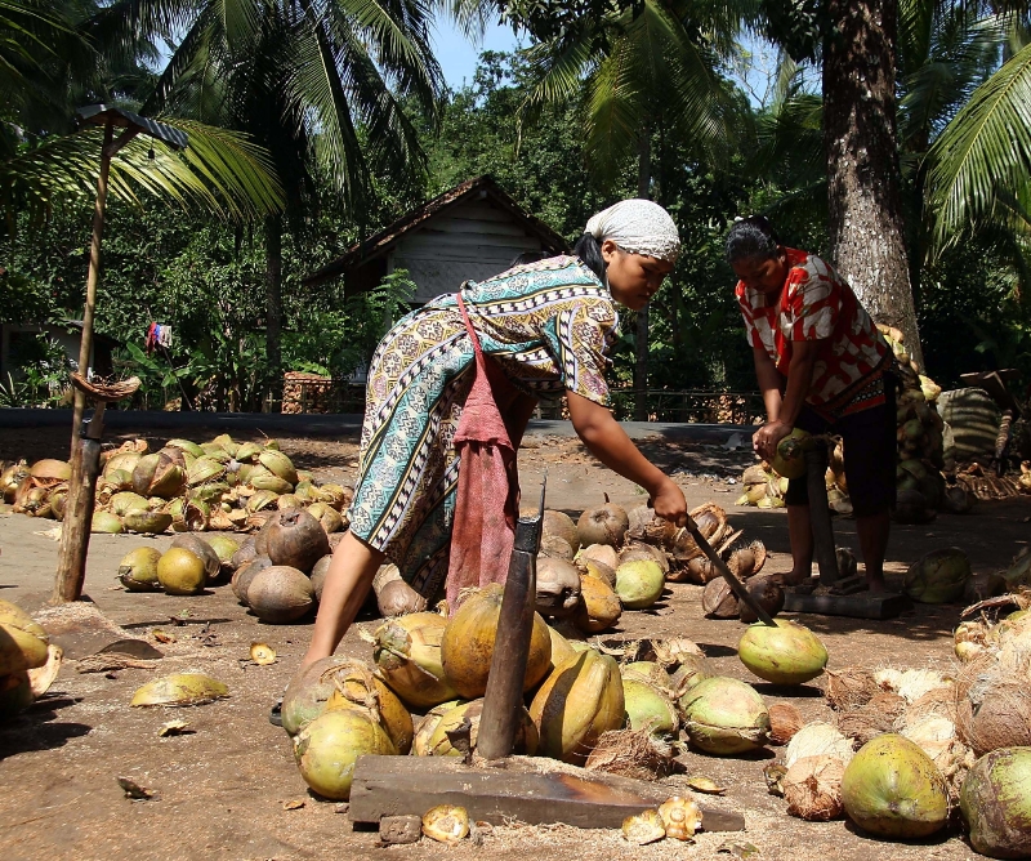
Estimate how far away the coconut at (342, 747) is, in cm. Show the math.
Endpoints: (308, 785), (375, 720)
True span ≈ 21.9 cm
Span in pixels = √((375 − 308)² + (785 − 720)²) = 93 px
Focal length ≈ 1060 px
Distance from the camera = focal length × true span ÷ span in pixels = 1060 × 21.9 ÷ 93 = 249.6 cm
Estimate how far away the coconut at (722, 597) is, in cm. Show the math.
Endpoints: (720, 576), (720, 618)
True span ≈ 18.8 cm
Span in pixels = 618 − 576 = 42 px
Distance from the camera = focal length × true span ÷ span in pixels = 1060 × 18.8 ÷ 42 = 474.5 cm
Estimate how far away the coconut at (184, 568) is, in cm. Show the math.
Endpoints: (156, 572), (205, 572)
True span ≈ 23.8 cm
Span in pixels = 205 − 156 = 49 px
Distance from the camera = focal length × true span ÷ span in pixels = 1060 × 23.8 ÷ 49 = 514.9 cm
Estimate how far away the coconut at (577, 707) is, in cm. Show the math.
Endpoints: (582, 650), (581, 766)
True span ≈ 27.7 cm
Span in pixels = √((582 − 581)² + (766 − 650)²) = 116 px
Distance from the camera = focal length × true span ÷ span in pixels = 1060 × 27.7 ÷ 116 = 253.1 cm
